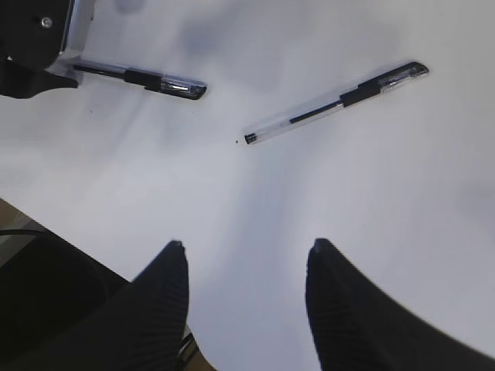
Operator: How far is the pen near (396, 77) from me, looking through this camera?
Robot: 29.7 cm
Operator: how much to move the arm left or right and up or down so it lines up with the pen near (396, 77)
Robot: Right: 12.1 cm; up: 1.7 cm
